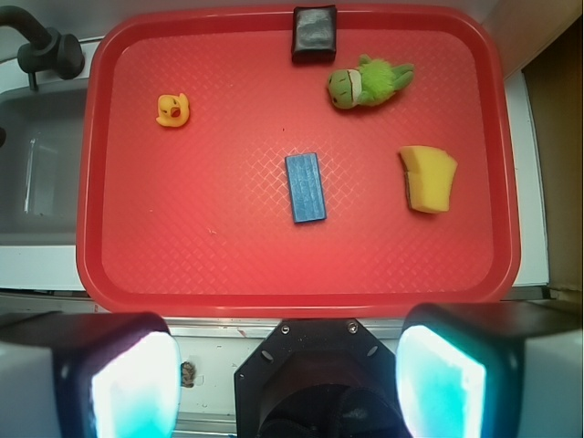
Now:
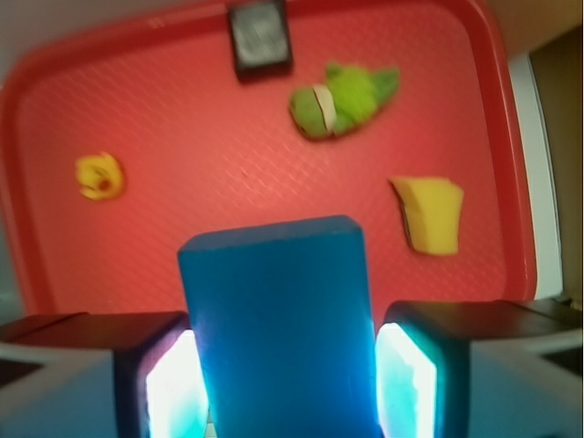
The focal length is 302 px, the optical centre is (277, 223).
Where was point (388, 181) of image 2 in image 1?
[396, 151]
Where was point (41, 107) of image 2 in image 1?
[140, 56]
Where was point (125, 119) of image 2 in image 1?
[201, 76]
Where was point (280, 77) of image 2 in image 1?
[323, 65]
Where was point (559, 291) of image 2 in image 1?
[546, 282]
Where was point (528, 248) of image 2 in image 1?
[514, 226]
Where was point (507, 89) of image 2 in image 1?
[500, 96]
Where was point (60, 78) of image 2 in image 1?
[160, 40]
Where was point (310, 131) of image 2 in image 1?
[340, 101]
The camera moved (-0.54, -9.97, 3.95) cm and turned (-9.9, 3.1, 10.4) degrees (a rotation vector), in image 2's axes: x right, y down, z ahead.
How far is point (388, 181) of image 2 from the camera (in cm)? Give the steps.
Match in image 1: (396, 151)
Lens distortion: small
With the camera's turn undone = (396, 151) rotated by (9.9, -3.1, -10.4) degrees = (364, 75)
Disparity in y = 75 − 181 = -106 px
Pixels from centre = 75 − 223 = -148 px
Depth = (focal length × move down − pixels from centre × move ahead) ÷ disparity = (302 × (-9.97) − (-148) × 3.95) ÷ (-106) = (-3010.94 − (-584.6)) ÷ (-106) = -2426.34 ÷ (-106) = 22.9 cm
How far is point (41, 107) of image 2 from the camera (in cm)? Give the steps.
Match in image 1: (140, 56)
Lens distortion: too large to triangulate
Depth by eye ≈ 22.0 cm
